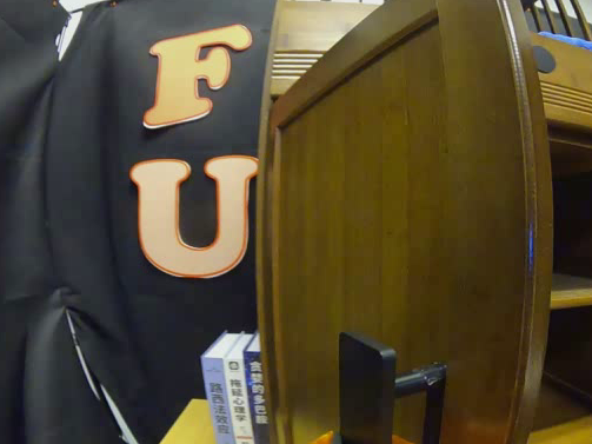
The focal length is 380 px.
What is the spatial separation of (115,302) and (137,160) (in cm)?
39.6

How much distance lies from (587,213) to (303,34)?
1.815 feet

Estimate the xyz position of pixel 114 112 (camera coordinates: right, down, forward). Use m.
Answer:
(-0.473, -0.321, 0.854)

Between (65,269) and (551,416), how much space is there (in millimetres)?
1092

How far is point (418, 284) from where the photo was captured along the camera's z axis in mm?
153

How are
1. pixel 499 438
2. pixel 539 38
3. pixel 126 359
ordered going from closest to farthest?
pixel 499 438 → pixel 539 38 → pixel 126 359

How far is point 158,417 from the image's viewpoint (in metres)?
0.90

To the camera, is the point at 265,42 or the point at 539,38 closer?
the point at 539,38

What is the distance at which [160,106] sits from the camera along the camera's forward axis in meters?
0.85

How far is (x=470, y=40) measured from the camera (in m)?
0.12

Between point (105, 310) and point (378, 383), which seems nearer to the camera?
point (378, 383)

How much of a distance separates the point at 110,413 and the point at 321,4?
1.12 metres

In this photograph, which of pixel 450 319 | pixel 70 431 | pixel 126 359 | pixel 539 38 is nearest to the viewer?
pixel 450 319

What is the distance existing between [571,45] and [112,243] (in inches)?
39.49

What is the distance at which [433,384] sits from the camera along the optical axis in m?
0.13

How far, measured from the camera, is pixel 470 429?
4.23 inches

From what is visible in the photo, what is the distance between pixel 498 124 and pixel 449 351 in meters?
0.10

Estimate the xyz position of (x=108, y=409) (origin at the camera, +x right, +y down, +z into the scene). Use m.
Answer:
(-0.545, 0.556, 0.829)

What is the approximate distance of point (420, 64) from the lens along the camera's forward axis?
158 millimetres

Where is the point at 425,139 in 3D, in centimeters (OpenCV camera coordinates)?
(5.5, -4.2, 15.4)

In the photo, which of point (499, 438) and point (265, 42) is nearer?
point (499, 438)

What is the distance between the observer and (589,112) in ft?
1.00

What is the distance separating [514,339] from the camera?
0.320 feet
